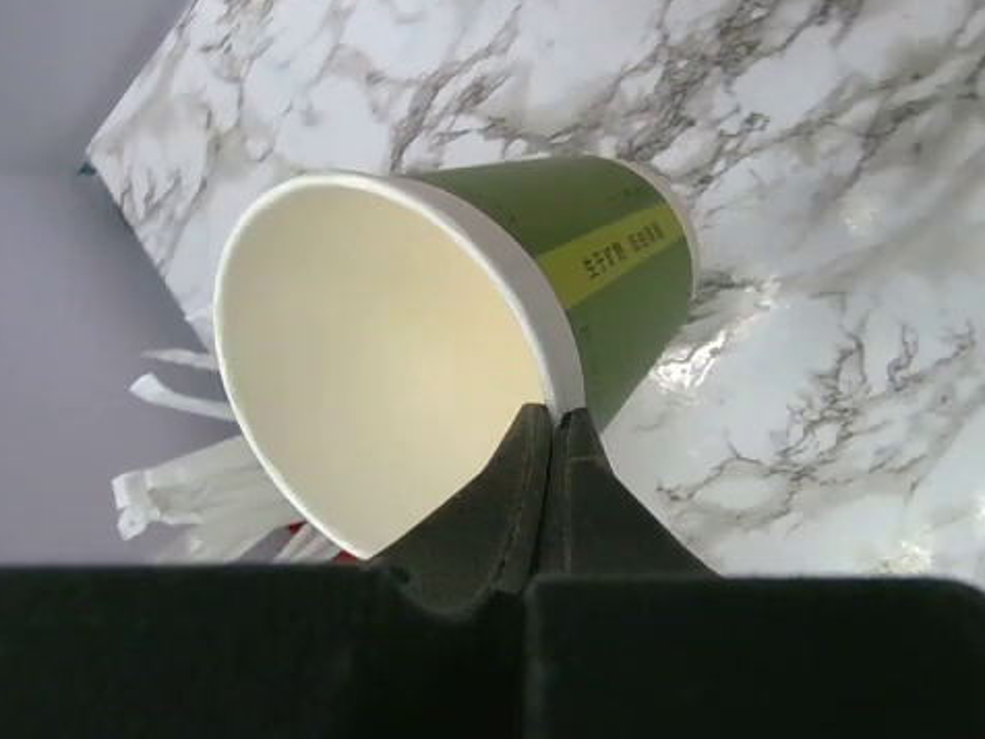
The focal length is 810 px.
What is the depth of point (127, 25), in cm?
59.7
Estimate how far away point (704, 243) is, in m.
0.465
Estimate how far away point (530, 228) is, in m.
0.154
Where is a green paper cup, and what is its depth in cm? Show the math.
Location: (396, 309)
Endpoints: (238, 418), (663, 184)
Apparent size = sqrt((663 - 238)^2 + (418 - 184)^2) = 485 px
Actual size: about 11.8 cm
Depth = focal length * actual size / apparent size = 810 * 11.8 / 485 = 19.7 cm
